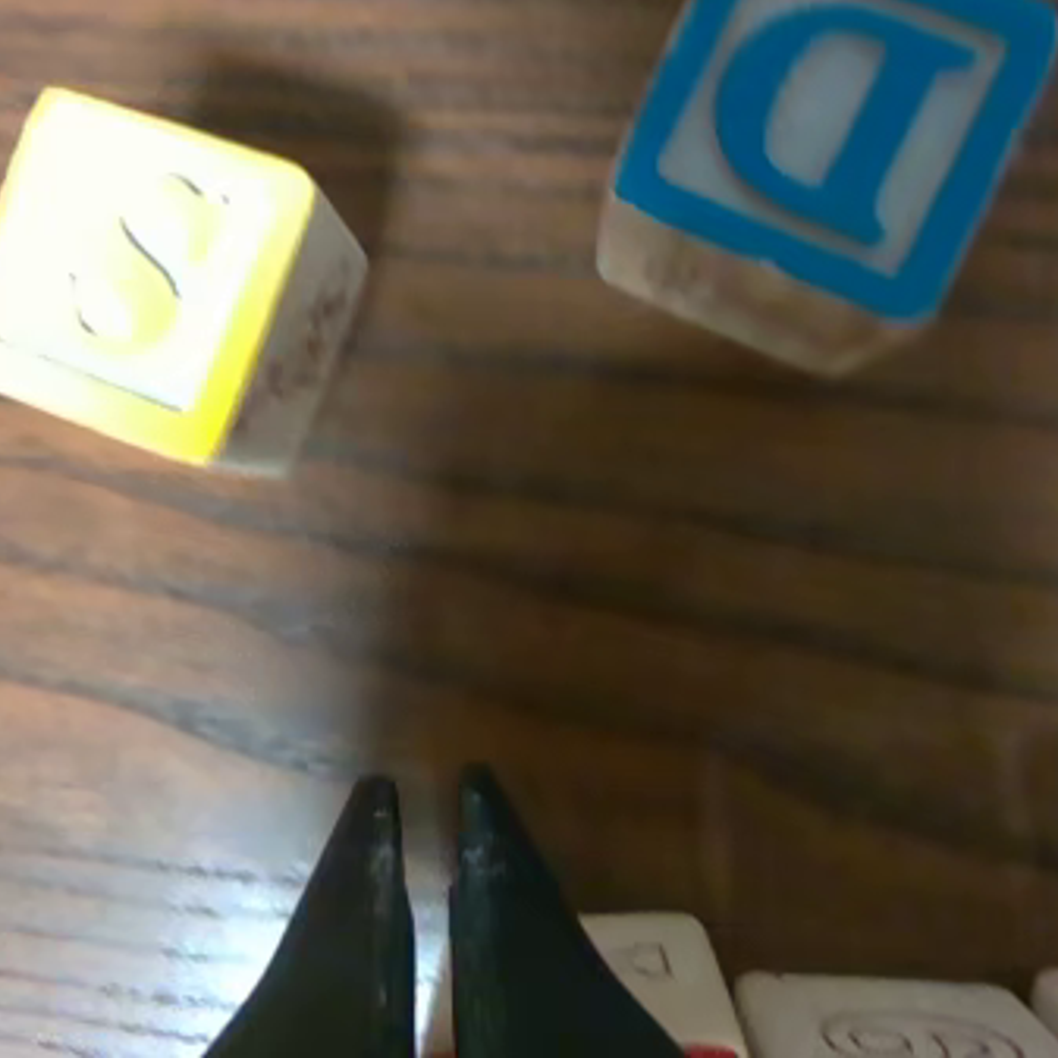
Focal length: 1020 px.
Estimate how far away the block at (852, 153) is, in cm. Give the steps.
Actual size ≈ 3.0 cm
Opposite edges: (659, 69), (984, 211)
Apparent size = sqrt((984 - 659)^2 + (211 - 69)^2) = 355 px
Depth = focal length * actual size / apparent size = 1020 * 3.0 / 355 = 8.6 cm
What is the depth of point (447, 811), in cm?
12.1
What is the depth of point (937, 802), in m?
0.113
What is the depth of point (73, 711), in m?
0.129
